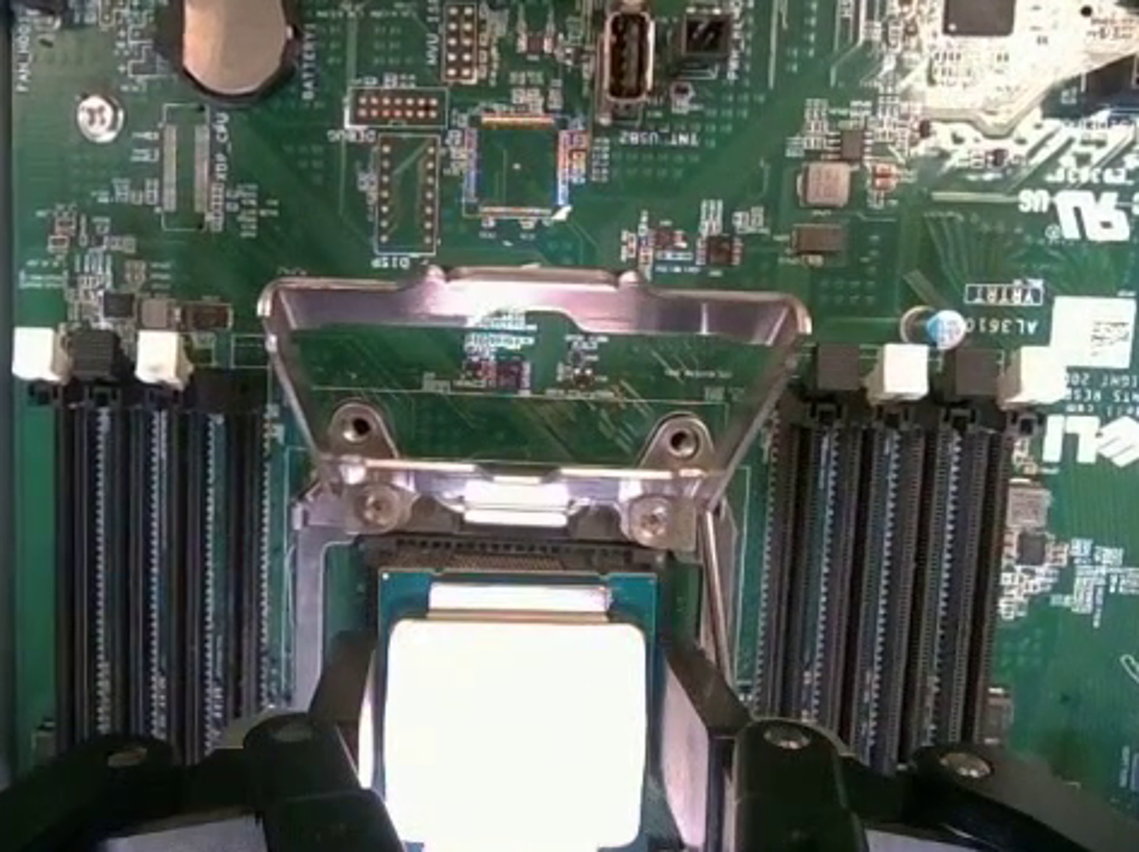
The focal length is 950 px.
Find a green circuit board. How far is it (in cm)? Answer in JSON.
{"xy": [894, 145], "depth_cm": 15.5}
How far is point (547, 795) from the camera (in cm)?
14.0
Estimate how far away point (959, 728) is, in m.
0.160
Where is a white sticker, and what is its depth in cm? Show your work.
Location: (1092, 326)
Endpoints: (1054, 329), (1133, 335)
Size in pixels = sqrt((1133 - 1054)^2 + (335 - 329)^2) = 79 px
Physical size ≈ 1.3 cm
Depth = focal length * physical size / size in pixels = 950 * 1.3 / 79 = 15.6 cm
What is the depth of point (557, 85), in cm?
15.8
